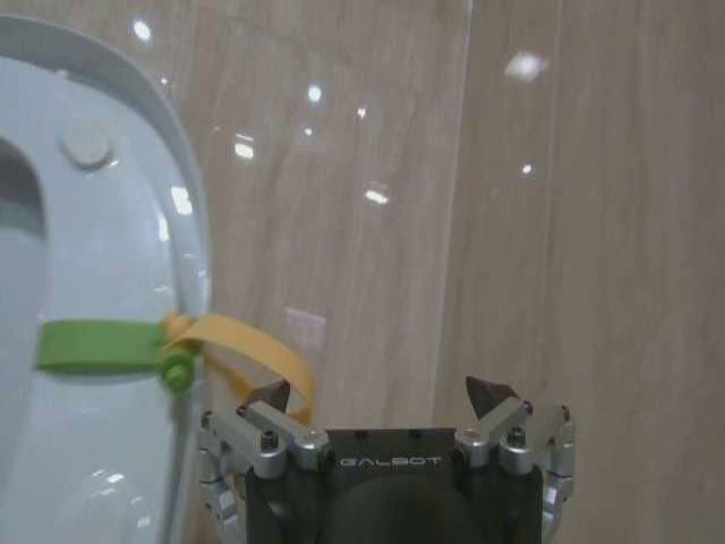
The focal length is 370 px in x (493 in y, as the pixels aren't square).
Input: If I'm looking through this camera, how far away is the spot at (120, 185)? Report lengths in centimeters.
Output: 26.6 centimeters
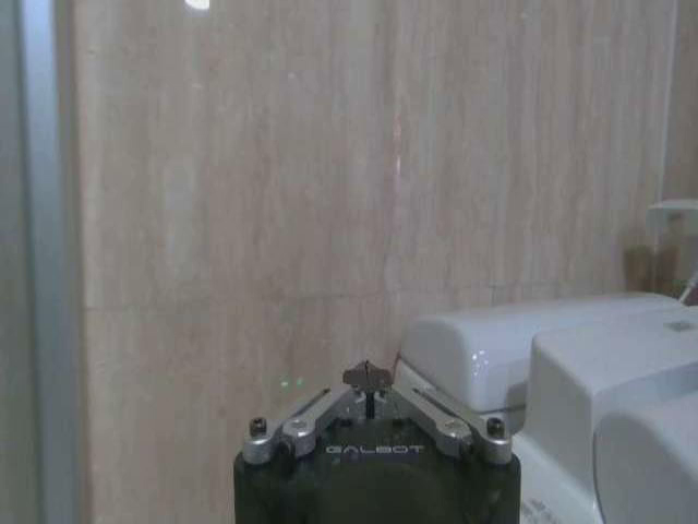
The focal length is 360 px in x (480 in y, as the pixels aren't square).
Input: If I'm looking through this camera, how far away is the spot at (471, 195)? Report lengths in centimeters.
Output: 56.4 centimeters
